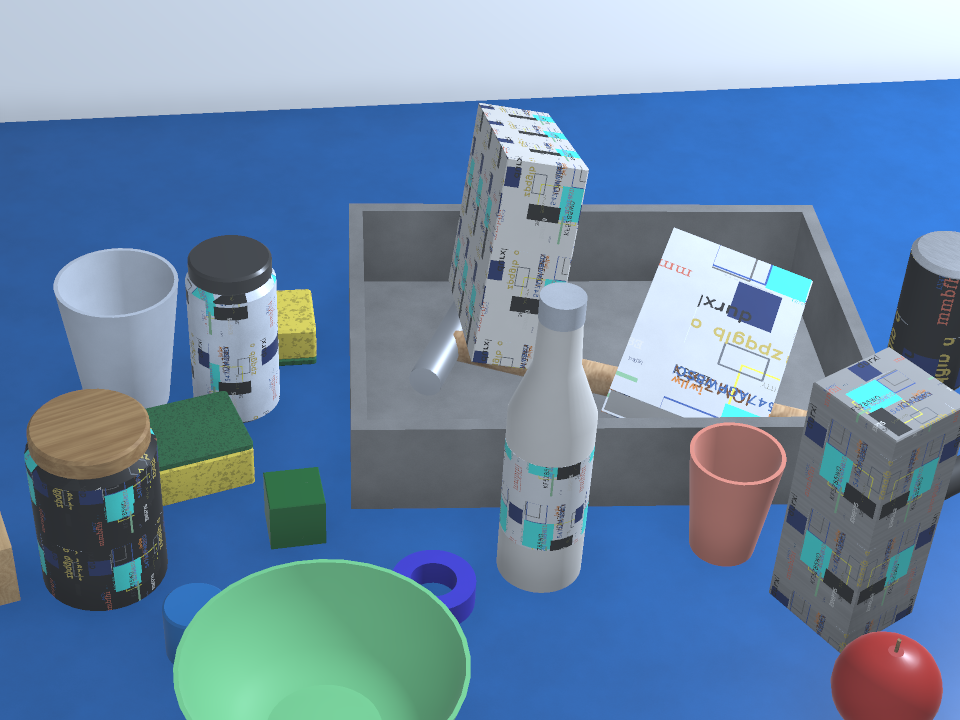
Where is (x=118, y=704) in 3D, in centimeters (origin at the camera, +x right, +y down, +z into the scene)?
(-23.0, 21.9, 106.0)

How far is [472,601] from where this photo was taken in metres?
1.133

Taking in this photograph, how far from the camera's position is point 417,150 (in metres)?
1.633

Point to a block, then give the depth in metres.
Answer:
[294, 507], 1.159 metres

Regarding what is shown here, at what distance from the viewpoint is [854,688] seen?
103.7 centimetres

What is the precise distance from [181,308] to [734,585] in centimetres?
53.0

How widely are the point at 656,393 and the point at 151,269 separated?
0.397 meters

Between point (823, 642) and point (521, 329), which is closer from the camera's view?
point (823, 642)

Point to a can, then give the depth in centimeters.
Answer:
(931, 308), 130.5 centimeters

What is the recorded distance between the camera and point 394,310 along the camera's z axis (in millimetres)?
1412

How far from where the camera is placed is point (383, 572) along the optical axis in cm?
107.5

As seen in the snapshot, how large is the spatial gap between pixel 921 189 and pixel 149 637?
897 millimetres

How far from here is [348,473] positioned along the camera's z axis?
49.11 inches

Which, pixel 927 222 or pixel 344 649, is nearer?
pixel 344 649

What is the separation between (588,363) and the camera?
1.323 m

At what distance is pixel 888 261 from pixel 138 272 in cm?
67.5

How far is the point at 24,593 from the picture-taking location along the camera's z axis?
1.134 m

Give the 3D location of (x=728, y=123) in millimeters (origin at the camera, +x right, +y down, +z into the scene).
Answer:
(255, -242, 1706)
